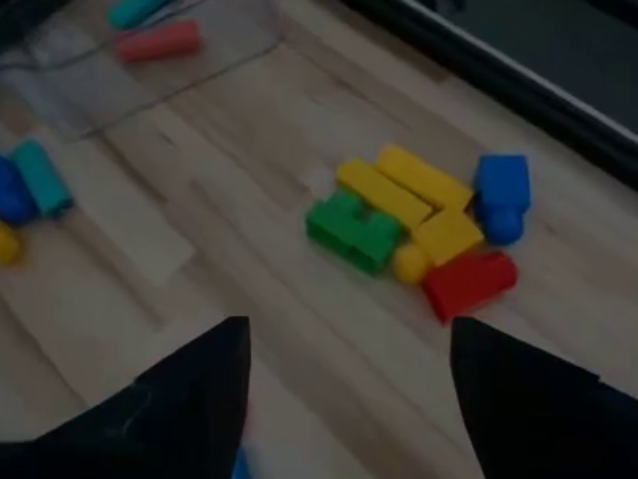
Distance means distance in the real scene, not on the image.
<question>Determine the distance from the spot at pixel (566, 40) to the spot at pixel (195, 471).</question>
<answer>5.5 ft</answer>
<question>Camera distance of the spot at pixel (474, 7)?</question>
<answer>5.1 ft</answer>
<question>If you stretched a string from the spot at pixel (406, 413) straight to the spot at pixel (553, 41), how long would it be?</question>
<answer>4.8 ft</answer>
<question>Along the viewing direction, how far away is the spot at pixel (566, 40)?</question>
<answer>4.8 ft</answer>
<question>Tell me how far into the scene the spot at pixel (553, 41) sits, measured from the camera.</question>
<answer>4.8 ft</answer>
